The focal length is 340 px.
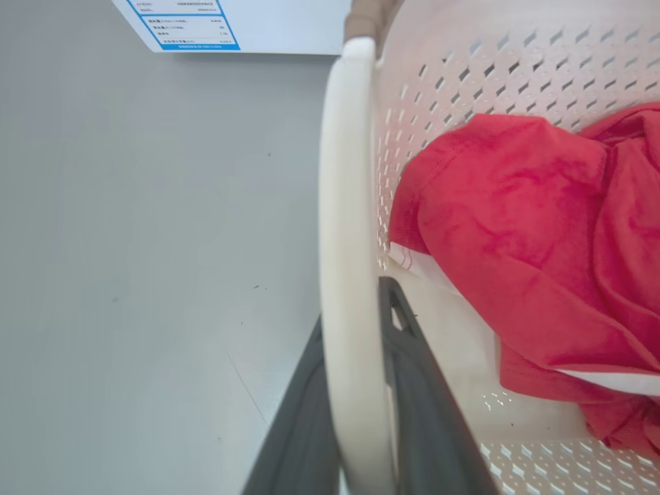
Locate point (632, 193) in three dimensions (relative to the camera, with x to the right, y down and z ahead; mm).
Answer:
(147, -26, 144)

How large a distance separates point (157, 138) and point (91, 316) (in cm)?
14.1

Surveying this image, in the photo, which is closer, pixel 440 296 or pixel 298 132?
pixel 440 296

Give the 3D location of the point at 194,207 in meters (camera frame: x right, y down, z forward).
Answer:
(-0.101, -0.030, 0.264)

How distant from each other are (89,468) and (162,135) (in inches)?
9.62

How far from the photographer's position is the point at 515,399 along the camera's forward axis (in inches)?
7.23

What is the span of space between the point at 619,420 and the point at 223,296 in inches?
9.79

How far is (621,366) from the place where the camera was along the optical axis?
5.42 inches

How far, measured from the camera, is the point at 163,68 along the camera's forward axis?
0.928ft

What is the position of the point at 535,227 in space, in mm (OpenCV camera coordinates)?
(106, -10, 162)

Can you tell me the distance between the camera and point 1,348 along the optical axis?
0.267 m

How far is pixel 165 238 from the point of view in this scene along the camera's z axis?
0.867 ft

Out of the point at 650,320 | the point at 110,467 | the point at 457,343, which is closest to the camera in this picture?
the point at 650,320

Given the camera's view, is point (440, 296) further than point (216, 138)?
No

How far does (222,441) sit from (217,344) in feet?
0.212

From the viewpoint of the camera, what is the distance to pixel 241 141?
266 mm

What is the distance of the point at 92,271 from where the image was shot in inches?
10.53

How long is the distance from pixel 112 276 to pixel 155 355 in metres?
0.068

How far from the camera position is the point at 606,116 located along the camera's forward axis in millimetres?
162

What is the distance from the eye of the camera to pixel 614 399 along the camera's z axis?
0.149m

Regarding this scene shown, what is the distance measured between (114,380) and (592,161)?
33.0cm

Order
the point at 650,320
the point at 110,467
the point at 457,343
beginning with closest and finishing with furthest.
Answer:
the point at 650,320 → the point at 457,343 → the point at 110,467

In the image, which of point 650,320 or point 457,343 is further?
point 457,343
